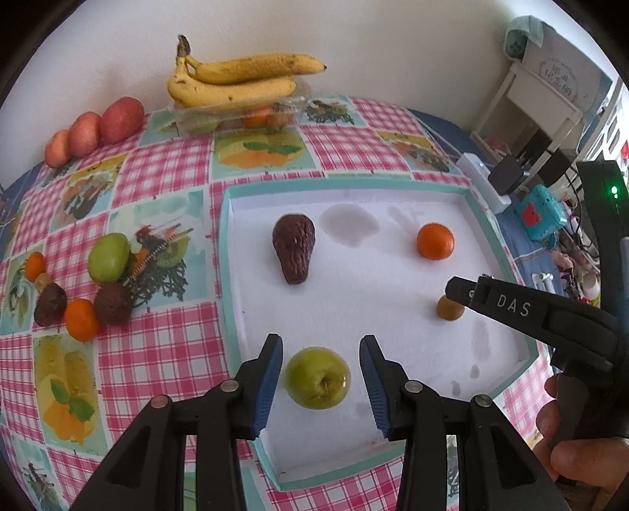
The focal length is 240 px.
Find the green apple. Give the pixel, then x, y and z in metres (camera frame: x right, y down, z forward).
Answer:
[317, 378], at (0.000, 0.050, 0.111)

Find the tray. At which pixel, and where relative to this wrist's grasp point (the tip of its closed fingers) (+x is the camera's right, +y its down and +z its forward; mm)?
[224, 252], offset (-68, -53, 35)

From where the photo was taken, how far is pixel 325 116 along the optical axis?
1.075ft

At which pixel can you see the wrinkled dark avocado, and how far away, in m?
[294, 247], 0.179 m

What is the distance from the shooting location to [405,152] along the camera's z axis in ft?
1.011

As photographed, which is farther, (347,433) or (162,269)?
(162,269)

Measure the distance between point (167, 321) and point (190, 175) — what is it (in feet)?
0.513

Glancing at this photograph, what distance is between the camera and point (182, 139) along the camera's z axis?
0.254 meters

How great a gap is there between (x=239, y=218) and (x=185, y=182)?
8.3 centimetres

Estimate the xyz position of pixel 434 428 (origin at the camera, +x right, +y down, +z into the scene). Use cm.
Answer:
(3.3, 4.3, 5.3)

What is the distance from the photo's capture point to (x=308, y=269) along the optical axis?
18.4 cm

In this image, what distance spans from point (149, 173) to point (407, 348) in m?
0.328

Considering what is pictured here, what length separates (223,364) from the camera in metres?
0.159

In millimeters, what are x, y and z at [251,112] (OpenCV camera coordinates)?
(-81, -200, 236)

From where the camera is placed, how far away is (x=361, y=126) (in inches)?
13.13

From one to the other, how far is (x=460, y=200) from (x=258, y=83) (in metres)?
0.305

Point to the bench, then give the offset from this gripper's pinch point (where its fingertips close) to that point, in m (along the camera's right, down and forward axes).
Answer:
(165, 173), offset (-0.173, -0.152, 0.085)

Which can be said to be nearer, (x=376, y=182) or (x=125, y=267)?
(x=125, y=267)

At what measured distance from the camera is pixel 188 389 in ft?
0.475

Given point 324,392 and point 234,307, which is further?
point 234,307

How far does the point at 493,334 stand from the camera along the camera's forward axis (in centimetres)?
20.9
